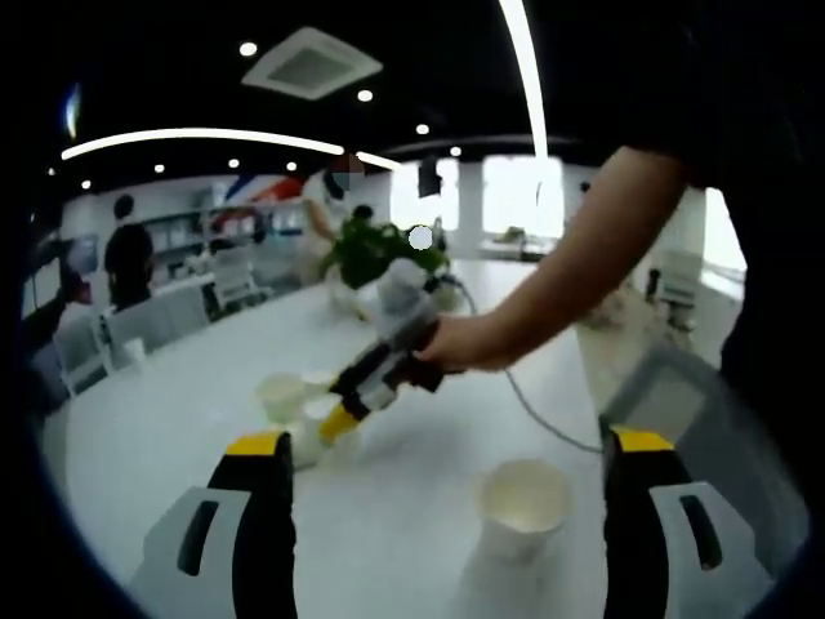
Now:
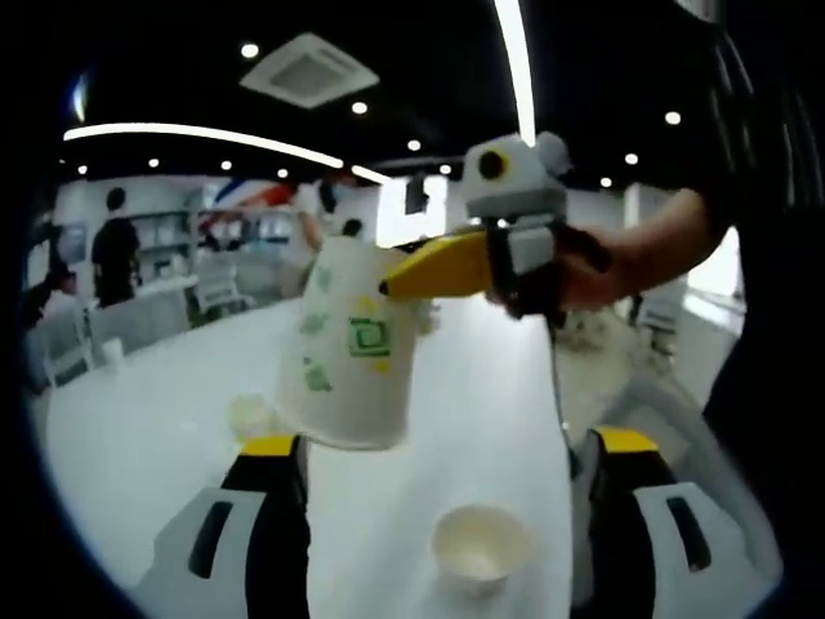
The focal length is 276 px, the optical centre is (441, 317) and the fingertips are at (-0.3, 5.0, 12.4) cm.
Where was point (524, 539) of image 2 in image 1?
[566, 491]
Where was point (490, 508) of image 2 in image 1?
[533, 462]
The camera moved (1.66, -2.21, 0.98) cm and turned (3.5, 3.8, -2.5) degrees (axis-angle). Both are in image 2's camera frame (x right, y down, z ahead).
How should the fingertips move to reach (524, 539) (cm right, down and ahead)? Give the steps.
Match in image 1: (566, 491)
Lens distortion: too large to triangulate
Estimated depth ~ 14.8 cm
Right of the camera ~ 6.1 cm
Down from the camera ~ 16.5 cm
Offset = (right, down, depth) - fingertips = (6.1, 16.5, 14.8) - (-0.3, 5.0, 12.4) = (6.4, 11.5, 2.4) cm
Between the fingers? no
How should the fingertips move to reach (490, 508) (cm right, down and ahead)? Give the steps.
Match in image 1: (533, 462)
Lens distortion: too large to triangulate
Estimated depth ~ 17.8 cm
Right of the camera ~ 3.9 cm
Down from the camera ~ 15.2 cm
Offset = (right, down, depth) - fingertips = (3.9, 15.2, 17.8) - (-0.3, 5.0, 12.4) = (4.2, 10.2, 5.4) cm
Between the fingers? no
